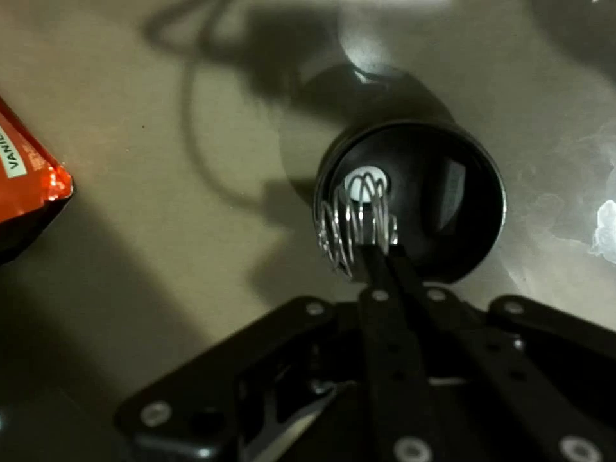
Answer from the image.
Q1. Depth reading at pixel (597, 133), in millimetres?
A1. 251 millimetres.

Q2. Where along the depth axis is pixel (331, 409), counting from the camera, in millimetres?
A2. 90 millimetres.

Q3. For this image, determine the depth of pixel (555, 204). (Unit: millimetres)
A3. 270 millimetres.

